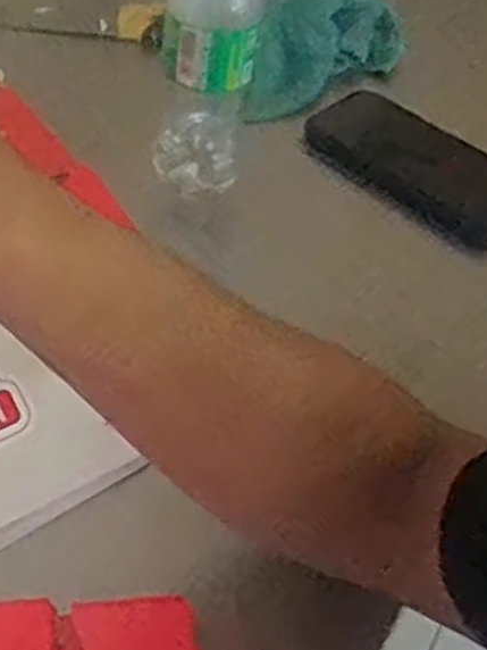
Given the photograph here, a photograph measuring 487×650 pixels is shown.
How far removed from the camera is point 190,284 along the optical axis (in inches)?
11.41

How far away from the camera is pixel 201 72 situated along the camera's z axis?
1.674ft

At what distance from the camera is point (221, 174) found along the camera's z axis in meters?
0.602

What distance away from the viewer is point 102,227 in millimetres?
254

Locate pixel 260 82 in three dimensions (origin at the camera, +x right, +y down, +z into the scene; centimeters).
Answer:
(1.3, -18.5, 65.8)

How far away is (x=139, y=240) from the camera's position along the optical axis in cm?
26.9

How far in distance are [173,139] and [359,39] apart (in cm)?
21.3

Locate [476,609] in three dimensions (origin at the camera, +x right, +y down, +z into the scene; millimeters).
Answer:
(82, 101, 352)

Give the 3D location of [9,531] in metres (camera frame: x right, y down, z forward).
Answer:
(-0.114, 0.098, 0.430)

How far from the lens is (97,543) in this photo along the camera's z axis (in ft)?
1.884

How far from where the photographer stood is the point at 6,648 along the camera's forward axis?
1.240 ft

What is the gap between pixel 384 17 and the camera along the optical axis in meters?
0.731

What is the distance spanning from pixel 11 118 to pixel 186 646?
0.341 m

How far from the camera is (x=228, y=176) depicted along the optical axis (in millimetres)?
601
